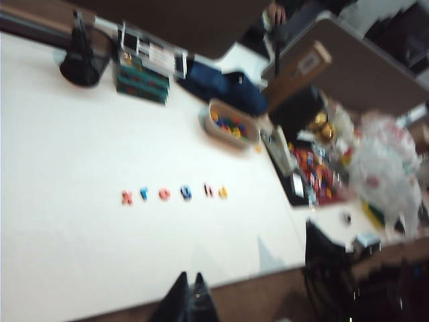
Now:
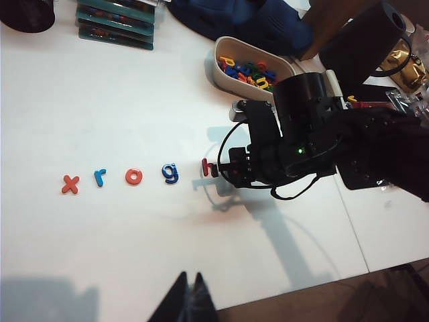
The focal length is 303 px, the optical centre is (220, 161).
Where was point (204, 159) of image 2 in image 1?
[205, 183]
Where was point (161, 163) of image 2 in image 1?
[180, 185]
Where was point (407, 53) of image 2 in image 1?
[324, 118]
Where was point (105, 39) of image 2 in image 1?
[134, 96]
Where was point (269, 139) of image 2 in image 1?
moved
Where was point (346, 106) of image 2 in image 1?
[289, 153]
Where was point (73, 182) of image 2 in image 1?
[128, 195]
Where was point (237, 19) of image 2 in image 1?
[221, 88]
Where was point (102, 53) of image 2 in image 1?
[133, 106]
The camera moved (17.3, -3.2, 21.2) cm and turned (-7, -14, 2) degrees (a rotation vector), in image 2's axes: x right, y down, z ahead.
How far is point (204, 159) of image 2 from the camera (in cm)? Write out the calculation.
In image 1: (205, 183)
Lens distortion: small
Corrected for the turn = (205, 183) rotated by (7, 14, -2) degrees = (280, 145)
Parallax in x = 280 − 204 = 76 px
Pixels from centre = 280 − 220 = 60 px
Depth = (focal length × move right − pixels from centre × move ahead) ÷ parallax = (303 × 17.3 − 60 × 21.2) ÷ 76 = (5241.9 − 1272) ÷ 76 = 3969.9 ÷ 76 = 52.2 cm
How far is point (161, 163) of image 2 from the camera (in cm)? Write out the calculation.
In image 1: (180, 185)
Lens distortion: small
Corrected for the turn = (180, 185) rotated by (7, 14, -2) degrees = (255, 148)
Parallax in x = 255 − 161 = 94 px
Pixels from centre = 255 − 220 = 35 px
Depth = (focal length × move right − pixels from centre × move ahead) ÷ parallax = (303 × 17.3 − 35 × 21.2) ÷ 94 = (5241.9 − 742) ÷ 94 = 4499.9 ÷ 94 = 47.9 cm
